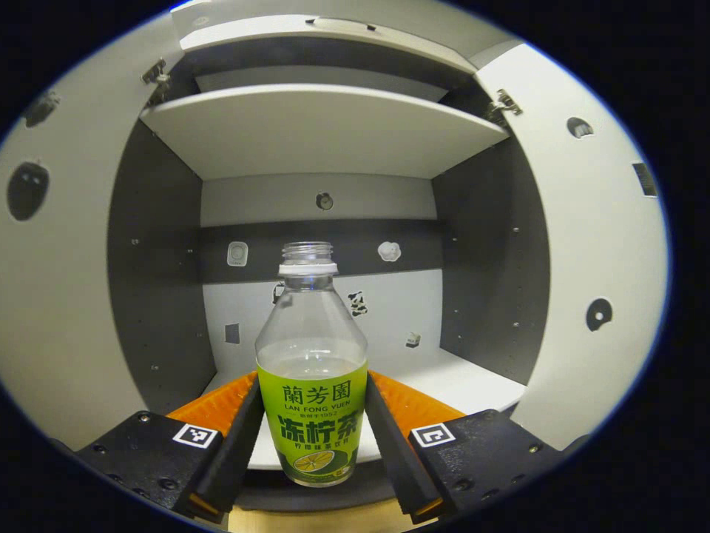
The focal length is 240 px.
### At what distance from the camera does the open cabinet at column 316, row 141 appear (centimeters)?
~29.7 centimeters

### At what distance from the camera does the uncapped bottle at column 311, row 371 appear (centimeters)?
~9.6 centimeters

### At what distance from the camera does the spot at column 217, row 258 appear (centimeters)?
~35.4 centimeters

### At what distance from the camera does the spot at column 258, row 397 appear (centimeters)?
~10.5 centimeters

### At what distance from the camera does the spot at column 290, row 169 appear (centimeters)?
~38.4 centimeters

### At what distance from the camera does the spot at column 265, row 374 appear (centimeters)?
~9.9 centimeters

